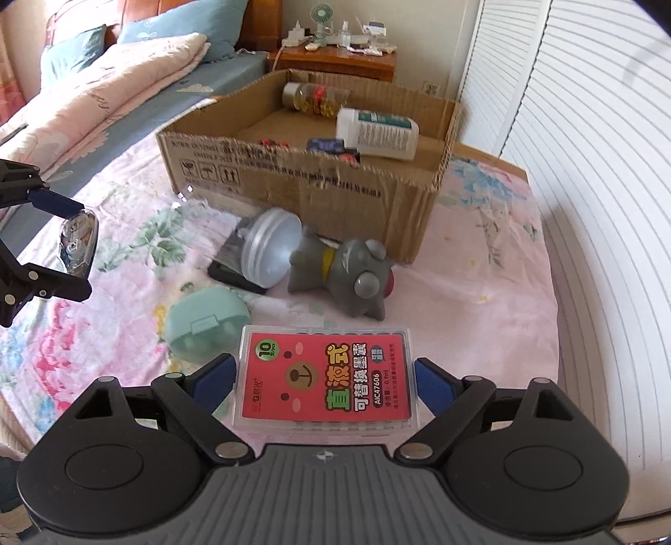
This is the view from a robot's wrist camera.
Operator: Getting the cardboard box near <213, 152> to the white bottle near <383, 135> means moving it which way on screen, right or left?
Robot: right
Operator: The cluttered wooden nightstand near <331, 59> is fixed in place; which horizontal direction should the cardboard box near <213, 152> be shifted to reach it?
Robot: right
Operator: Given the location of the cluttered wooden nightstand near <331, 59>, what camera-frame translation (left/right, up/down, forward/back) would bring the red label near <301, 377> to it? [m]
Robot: right 0.036, up 0.867, forward 0.786
